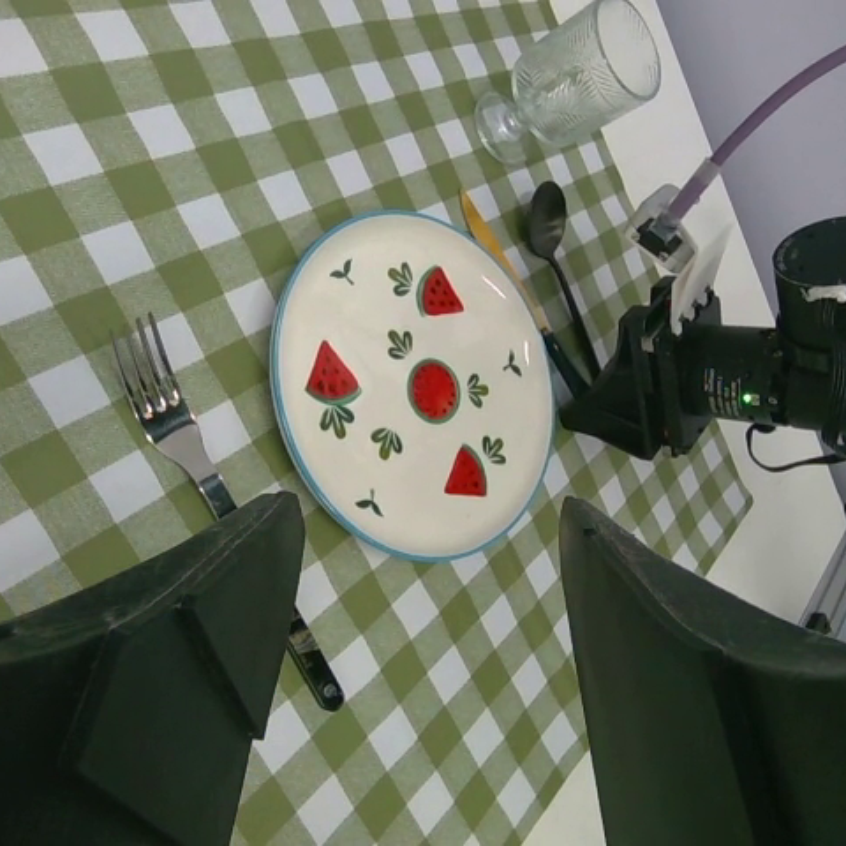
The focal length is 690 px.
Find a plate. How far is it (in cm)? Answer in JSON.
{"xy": [413, 386], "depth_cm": 41.1}
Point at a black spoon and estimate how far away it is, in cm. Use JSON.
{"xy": [550, 207], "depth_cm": 50.4}
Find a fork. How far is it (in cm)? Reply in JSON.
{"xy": [154, 395], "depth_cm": 31.8}
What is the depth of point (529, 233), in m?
0.498
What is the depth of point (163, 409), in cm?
31.9
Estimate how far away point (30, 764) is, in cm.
5.8
